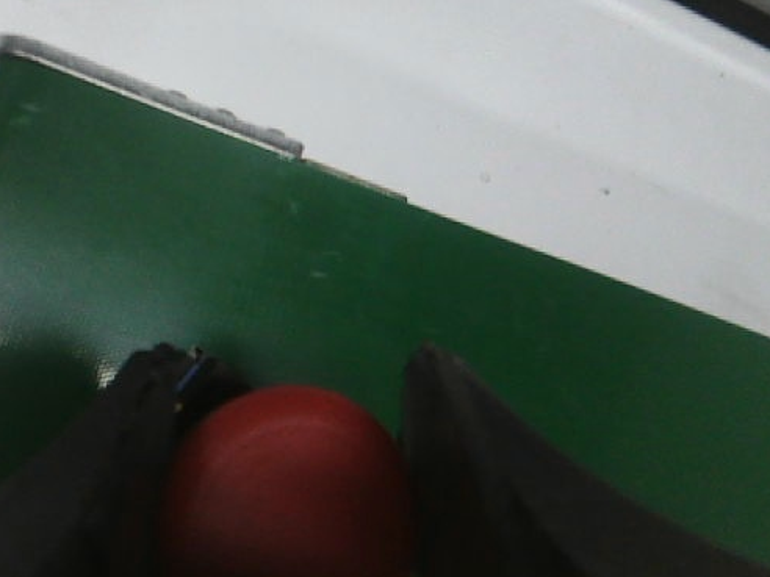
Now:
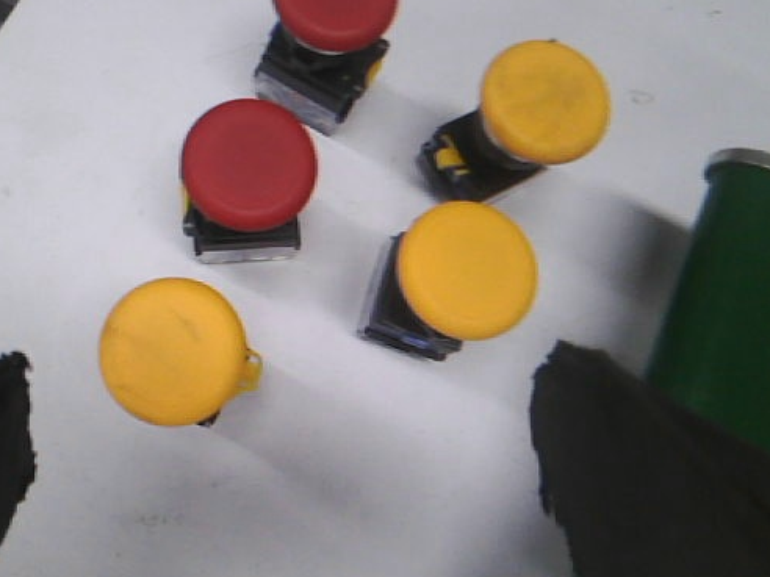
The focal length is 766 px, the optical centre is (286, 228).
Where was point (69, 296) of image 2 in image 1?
out of view
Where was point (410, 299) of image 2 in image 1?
out of view
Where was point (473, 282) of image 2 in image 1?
out of view
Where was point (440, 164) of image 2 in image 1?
out of view
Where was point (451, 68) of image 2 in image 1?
out of view
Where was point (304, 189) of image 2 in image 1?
out of view
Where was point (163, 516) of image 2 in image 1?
out of view
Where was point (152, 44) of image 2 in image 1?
out of view
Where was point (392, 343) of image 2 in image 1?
out of view
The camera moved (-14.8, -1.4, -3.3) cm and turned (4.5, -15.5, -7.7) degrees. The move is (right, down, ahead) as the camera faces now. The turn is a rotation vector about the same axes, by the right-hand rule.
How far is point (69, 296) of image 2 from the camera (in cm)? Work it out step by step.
Match in image 1: out of view, so can't triangulate
Depth ≈ 27.2 cm
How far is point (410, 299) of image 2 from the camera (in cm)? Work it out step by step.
Match in image 1: out of view, so can't triangulate
Depth ≈ 20.8 cm
